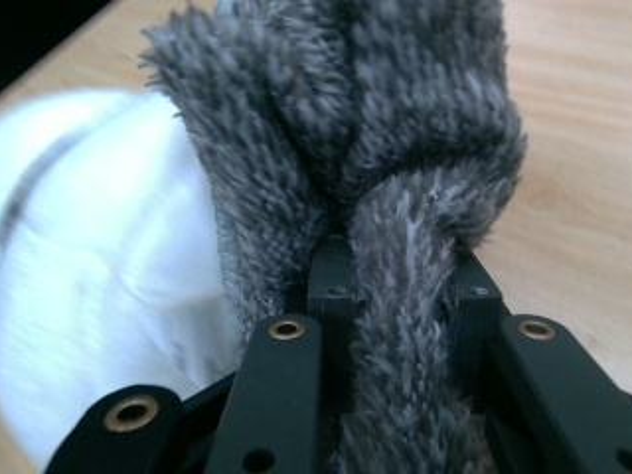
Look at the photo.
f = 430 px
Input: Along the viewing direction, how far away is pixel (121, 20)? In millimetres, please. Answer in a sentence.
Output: Looking through the camera, pixel (121, 20) is about 470 millimetres away.
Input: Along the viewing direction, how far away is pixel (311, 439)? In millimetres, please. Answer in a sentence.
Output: Looking through the camera, pixel (311, 439) is about 50 millimetres away.
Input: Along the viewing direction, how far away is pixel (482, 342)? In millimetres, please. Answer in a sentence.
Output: Looking through the camera, pixel (482, 342) is about 74 millimetres away.
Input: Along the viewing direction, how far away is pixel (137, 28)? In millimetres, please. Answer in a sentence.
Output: Looking through the camera, pixel (137, 28) is about 450 millimetres away.
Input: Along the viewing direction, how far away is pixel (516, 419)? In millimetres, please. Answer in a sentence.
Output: Looking through the camera, pixel (516, 419) is about 62 millimetres away.
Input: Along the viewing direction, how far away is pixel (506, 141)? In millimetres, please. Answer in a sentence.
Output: Looking through the camera, pixel (506, 141) is about 82 millimetres away.
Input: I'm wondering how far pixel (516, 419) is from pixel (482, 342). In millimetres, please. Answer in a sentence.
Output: The actual distance between pixel (482, 342) and pixel (516, 419) is close to 14 millimetres.
